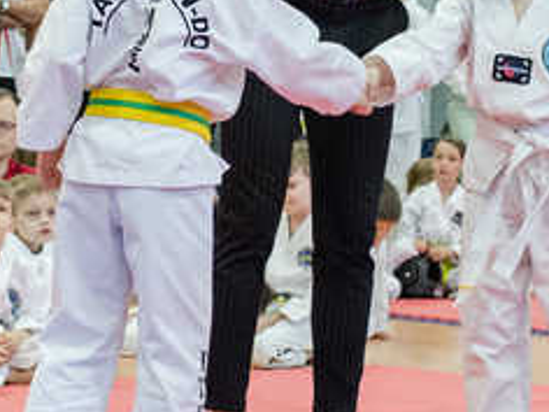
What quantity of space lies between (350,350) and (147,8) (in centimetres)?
110

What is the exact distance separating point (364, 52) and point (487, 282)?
608mm

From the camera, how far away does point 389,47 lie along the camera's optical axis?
3543mm

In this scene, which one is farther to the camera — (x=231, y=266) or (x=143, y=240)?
(x=231, y=266)

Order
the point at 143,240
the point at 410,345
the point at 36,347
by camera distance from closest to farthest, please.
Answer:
the point at 143,240, the point at 36,347, the point at 410,345

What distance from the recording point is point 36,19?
7.82m

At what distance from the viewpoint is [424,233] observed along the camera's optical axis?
919 centimetres

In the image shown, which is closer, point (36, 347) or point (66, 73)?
point (66, 73)

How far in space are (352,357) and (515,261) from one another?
489 mm

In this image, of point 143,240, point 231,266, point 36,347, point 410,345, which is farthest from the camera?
point 410,345

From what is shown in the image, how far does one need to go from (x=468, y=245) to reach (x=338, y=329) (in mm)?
373

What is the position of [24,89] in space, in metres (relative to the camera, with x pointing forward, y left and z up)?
(3.19, 0.47, 0.22)

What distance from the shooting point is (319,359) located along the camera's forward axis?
391 cm

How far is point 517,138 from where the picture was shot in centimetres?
365

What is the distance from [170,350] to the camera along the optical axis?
3.15 m

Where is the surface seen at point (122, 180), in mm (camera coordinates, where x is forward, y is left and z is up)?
(3126, 279, 47)

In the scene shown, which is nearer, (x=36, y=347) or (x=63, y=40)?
(x=63, y=40)

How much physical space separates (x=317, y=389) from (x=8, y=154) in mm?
3283

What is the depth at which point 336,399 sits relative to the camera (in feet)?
12.7

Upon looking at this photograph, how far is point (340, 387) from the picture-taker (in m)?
3.90

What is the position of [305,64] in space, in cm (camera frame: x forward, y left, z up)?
(325, -6, 27)

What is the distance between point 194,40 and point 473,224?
87 centimetres

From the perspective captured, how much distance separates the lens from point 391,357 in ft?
22.1
